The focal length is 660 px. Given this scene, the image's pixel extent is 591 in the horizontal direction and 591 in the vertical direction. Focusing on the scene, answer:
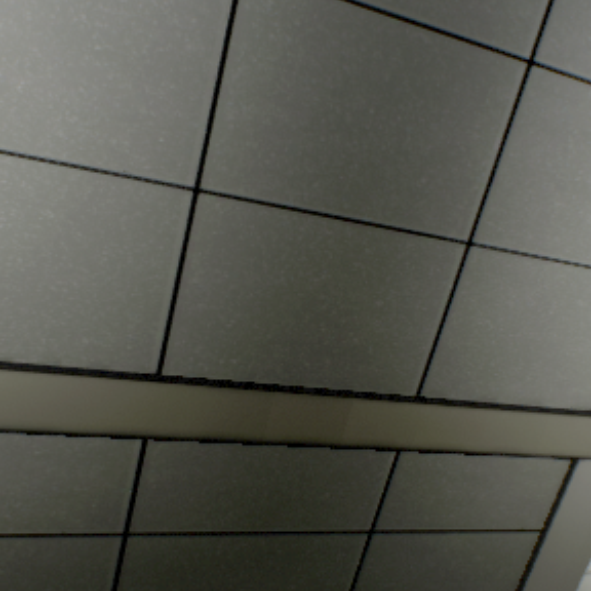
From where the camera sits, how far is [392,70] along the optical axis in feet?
5.50

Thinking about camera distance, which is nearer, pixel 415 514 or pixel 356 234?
pixel 356 234

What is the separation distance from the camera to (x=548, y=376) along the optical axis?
2.22m

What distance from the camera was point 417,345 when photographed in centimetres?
197

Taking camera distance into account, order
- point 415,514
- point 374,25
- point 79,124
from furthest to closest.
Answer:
point 415,514, point 374,25, point 79,124

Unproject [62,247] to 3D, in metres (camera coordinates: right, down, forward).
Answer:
(-0.54, -0.11, 1.48)

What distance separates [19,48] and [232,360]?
0.88 metres

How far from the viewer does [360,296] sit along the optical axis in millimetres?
1839

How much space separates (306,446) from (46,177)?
3.31 ft

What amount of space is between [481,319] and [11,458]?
4.56 ft

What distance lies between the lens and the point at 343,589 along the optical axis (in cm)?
217

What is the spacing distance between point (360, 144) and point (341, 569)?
1358 millimetres

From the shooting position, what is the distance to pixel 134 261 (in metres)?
1.56

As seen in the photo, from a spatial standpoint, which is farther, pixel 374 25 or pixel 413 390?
pixel 413 390

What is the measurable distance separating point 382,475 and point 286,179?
1002 mm

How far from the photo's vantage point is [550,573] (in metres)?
2.53

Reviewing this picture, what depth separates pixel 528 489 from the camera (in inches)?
92.9

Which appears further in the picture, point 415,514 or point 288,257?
point 415,514

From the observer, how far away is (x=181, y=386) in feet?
5.44

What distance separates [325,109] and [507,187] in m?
0.61

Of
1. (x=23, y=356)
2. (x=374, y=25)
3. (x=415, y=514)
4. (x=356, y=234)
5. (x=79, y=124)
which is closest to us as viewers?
(x=79, y=124)

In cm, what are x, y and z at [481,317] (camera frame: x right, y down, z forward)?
(55, 7, 203)

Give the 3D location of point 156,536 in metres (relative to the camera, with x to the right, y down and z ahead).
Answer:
(-0.40, 0.70, 1.82)
